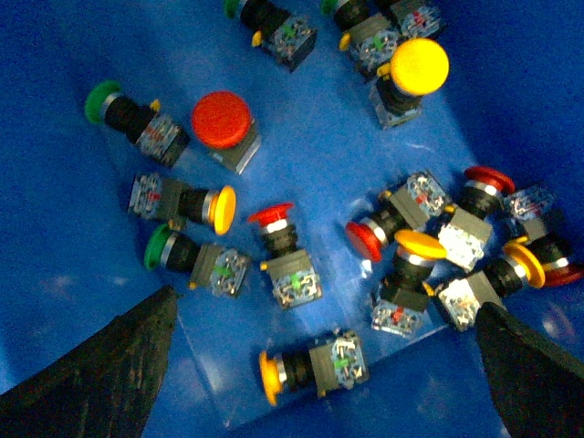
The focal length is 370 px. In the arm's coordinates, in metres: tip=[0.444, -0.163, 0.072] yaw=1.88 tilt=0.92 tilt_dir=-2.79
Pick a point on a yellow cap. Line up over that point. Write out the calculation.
Yellow cap: pixel (418, 66)
Where the gripper would land: (312, 348)
Gap right in the picture ~ 0.068 m
Gap up in the picture ~ 0.167 m
Picture right, in the arm's axes = (cos(yaw), sin(yaw)) = (cos(1.88), sin(1.88)) = (-0.304, 0.953)
Picture up, in the arm's axes = (-sin(yaw), cos(yaw)) = (-0.953, -0.304)
Move = gap right * picture right + gap up * picture up = 0.068 * (-0.304, 0.953) + 0.167 * (-0.953, -0.304) = (-0.180, 0.014) m
New position = tip + move = (0.444, -0.163) + (-0.180, 0.014) = (0.264, -0.149) m
Distance to move = sqrt((-0.180)**2 + 0.014**2) = 0.181 m
Lined up before the move (within 0.02 m)? 0.181 >= 0.02, so no
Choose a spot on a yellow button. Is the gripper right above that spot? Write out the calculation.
Yellow button: pixel (422, 245)
Where the gripper would land: (312, 348)
Gap right in the picture ~ 0.075 m
Gap up in the picture ~ 0.064 m
Picture right, in the arm's axes = (cos(yaw), sin(yaw)) = (cos(1.88), sin(1.88)) = (-0.304, 0.953)
Picture up, in the arm's axes = (-sin(yaw), cos(yaw)) = (-0.953, -0.304)
Move = gap right * picture right + gap up * picture up = 0.075 * (-0.304, 0.953) + 0.064 * (-0.953, -0.304) = (-0.084, 0.052) m
New position = tip + move = (0.444, -0.163) + (-0.084, 0.052) = (0.360, -0.111) m
Distance to move = sqrt((-0.084)**2 + 0.052**2) = 0.099 m
Lined up (within 0.02 m)? 0.099 >= 0.02, so no
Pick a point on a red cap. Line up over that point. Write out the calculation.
Red cap: pixel (222, 116)
Where the gripper would land: (312, 348)
Gap right in the picture ~ -0.060 m
Gap up in the picture ~ 0.138 m
Picture right, in the arm's axes = (cos(yaw), sin(yaw)) = (cos(1.88), sin(1.88)) = (-0.304, 0.953)
Picture up, in the arm's axes = (-sin(yaw), cos(yaw)) = (-0.953, -0.304)
Move = gap right * picture right + gap up * picture up = -0.060 * (-0.304, 0.953) + 0.138 * (-0.953, -0.304) = (-0.113, -0.099) m
New position = tip + move = (0.444, -0.163) + (-0.113, -0.099) = (0.331, -0.262) m
Distance to move = sqrt((-0.113)**2 + (-0.099)**2) = 0.150 m
Lined up before the move (within 0.02 m)? 0.150 >= 0.02, so no
